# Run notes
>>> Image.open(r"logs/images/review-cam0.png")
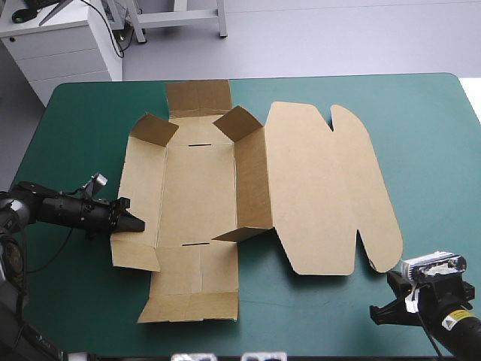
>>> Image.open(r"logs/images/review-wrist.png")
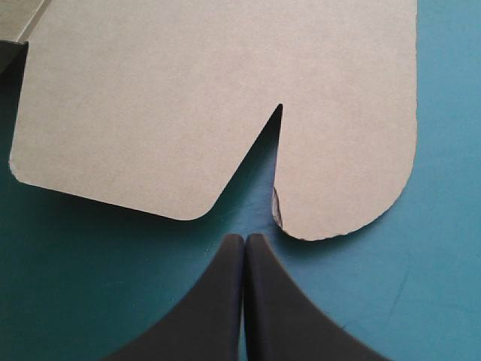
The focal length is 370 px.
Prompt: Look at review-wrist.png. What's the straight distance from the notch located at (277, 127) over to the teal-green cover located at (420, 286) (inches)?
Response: 5 in

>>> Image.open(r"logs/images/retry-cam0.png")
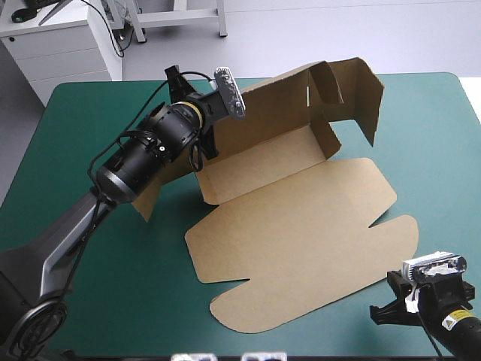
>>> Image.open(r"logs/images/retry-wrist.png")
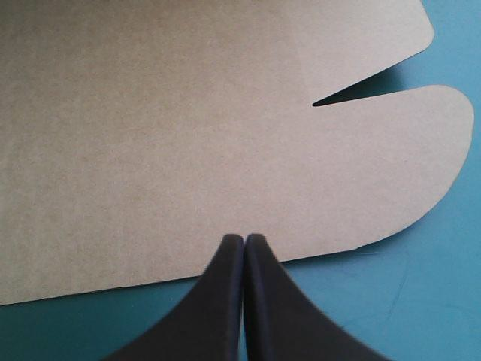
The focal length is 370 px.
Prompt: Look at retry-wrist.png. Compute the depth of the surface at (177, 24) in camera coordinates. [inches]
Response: 13 in

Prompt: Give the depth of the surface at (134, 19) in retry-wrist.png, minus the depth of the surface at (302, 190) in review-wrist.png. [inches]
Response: 3 in

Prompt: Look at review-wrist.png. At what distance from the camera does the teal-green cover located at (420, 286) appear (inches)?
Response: 9 in

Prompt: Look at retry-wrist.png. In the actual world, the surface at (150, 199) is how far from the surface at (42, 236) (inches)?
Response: 3 in

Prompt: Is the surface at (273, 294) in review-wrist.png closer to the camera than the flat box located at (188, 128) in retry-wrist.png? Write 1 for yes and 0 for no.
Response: 1

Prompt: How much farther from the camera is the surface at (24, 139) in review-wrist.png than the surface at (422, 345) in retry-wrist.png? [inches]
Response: 2 in

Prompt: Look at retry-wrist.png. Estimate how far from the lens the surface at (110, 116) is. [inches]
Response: 12 in

